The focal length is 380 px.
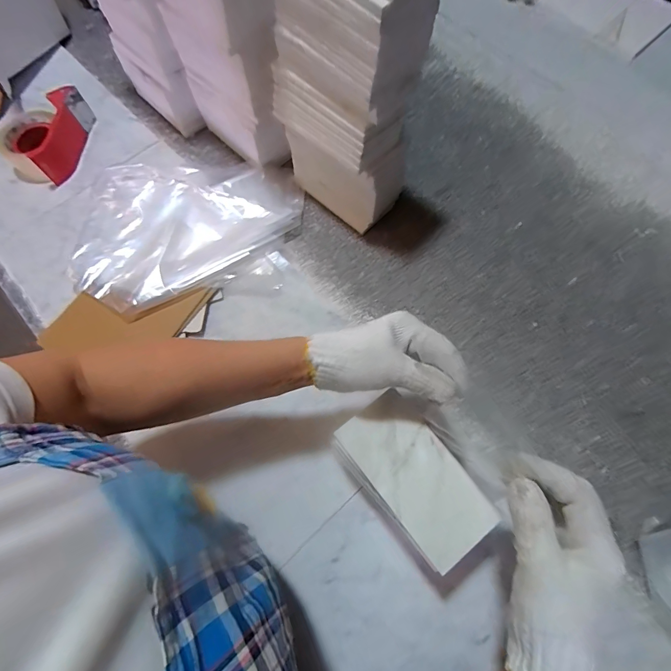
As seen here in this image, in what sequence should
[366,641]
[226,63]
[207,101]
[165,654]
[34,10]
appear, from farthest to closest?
[34,10] → [207,101] → [226,63] → [366,641] → [165,654]

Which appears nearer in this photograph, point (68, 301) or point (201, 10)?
point (201, 10)

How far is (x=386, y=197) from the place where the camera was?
1.848 feet

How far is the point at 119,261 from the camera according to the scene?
1.724ft

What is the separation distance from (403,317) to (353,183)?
253 millimetres

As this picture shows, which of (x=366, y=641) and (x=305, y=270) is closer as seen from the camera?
(x=366, y=641)

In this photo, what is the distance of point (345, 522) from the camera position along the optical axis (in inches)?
16.86

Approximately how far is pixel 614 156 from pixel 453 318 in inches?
16.13

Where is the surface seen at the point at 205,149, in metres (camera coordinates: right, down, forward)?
(-0.218, -0.311, 0.644)

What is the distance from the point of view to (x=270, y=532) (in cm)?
42.5

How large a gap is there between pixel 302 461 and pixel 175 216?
381 mm

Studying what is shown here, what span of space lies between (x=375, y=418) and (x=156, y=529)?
0.218m

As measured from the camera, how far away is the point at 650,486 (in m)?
0.447

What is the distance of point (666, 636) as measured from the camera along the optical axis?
388 mm

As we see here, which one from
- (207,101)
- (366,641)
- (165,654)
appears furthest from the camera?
(207,101)

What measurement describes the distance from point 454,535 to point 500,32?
88.9 cm

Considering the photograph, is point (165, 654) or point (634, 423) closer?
point (165, 654)

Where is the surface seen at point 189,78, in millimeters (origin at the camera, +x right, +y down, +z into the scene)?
(-217, -381, 571)

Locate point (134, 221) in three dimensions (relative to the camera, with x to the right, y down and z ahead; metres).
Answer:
(-0.286, -0.162, 0.547)

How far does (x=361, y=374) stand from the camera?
32.5 centimetres

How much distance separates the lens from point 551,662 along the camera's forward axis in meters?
0.236

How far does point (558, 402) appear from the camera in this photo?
483 millimetres

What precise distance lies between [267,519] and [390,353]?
0.253 metres
